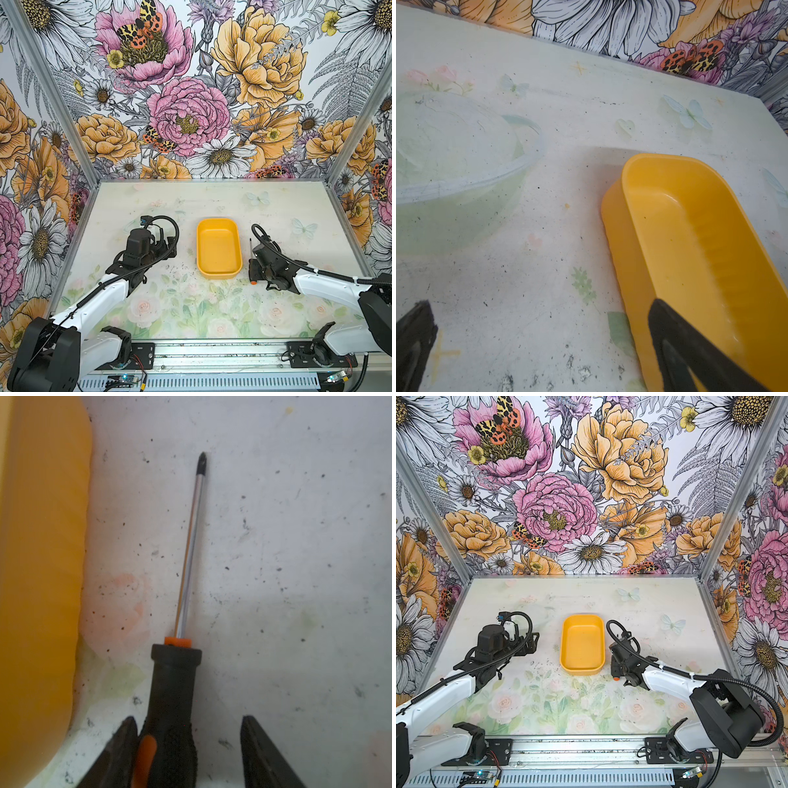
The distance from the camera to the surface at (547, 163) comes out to 28.3 cm.
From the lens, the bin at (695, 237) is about 34.2 cm away.
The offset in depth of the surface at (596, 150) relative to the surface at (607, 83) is -10.1 cm.
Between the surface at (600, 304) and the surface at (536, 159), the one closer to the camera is the surface at (600, 304).
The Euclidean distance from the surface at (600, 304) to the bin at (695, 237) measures 17.4 cm.
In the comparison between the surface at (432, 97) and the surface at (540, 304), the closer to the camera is the surface at (540, 304).
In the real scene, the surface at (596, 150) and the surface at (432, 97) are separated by 23.4 cm, point to point.
